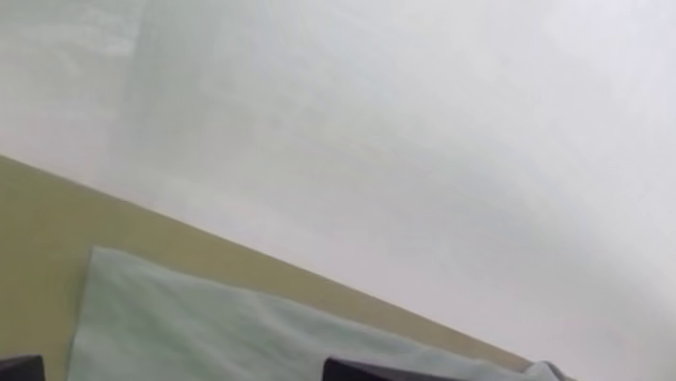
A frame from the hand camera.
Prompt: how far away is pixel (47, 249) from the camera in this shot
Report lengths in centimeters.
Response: I'd say 31.8 cm.

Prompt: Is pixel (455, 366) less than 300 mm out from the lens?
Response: no

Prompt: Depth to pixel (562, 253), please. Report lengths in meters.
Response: It's about 0.605 m away.

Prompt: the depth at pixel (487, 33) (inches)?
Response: Roughly 17.3 in from the viewpoint.

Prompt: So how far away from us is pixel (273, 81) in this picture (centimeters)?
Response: Looks like 46.3 cm.

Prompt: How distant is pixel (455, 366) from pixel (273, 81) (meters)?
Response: About 0.352 m.

